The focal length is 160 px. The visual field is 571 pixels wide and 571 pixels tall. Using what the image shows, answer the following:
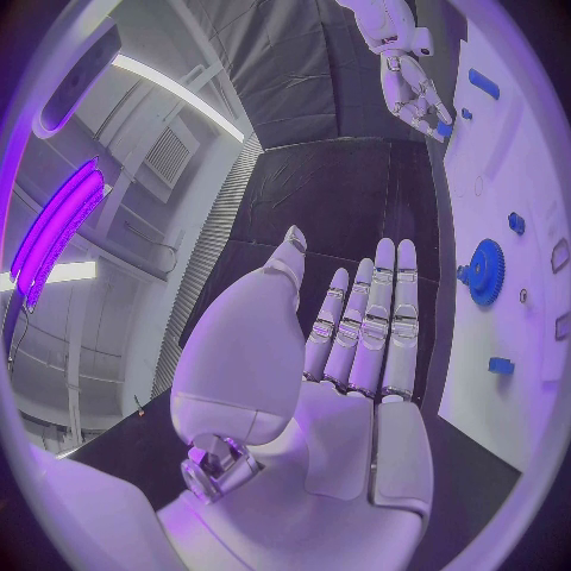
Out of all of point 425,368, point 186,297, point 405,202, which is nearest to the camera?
point 425,368

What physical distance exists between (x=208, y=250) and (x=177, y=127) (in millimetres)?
1484

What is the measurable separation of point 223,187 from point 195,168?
816mm

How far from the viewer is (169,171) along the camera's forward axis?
1437 millimetres

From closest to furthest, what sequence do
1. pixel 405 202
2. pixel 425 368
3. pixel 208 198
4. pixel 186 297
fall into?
pixel 425 368 < pixel 405 202 < pixel 186 297 < pixel 208 198

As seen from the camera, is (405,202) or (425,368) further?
(405,202)

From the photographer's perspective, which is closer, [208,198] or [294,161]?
[294,161]

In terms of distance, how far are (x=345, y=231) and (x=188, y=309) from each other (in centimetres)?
119.8

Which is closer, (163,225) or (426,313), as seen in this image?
(426,313)

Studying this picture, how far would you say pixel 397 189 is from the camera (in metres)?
0.69

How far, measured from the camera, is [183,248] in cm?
141.0

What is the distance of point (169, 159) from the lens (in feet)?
4.55

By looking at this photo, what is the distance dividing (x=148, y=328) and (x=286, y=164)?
1.78 metres

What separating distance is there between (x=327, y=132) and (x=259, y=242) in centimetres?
85.0

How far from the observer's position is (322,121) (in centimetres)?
92.2

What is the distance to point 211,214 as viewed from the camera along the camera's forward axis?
1.35 metres

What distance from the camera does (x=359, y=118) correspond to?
0.85 metres

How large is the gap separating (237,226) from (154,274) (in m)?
1.07

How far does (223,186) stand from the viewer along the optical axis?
4.614 feet

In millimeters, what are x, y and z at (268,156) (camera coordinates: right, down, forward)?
(-165, -894, 1186)

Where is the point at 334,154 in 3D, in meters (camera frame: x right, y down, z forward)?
(0.324, -0.740, 0.935)

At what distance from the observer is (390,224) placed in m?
0.68

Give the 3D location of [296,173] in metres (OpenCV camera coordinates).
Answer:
(0.063, -0.637, 1.004)
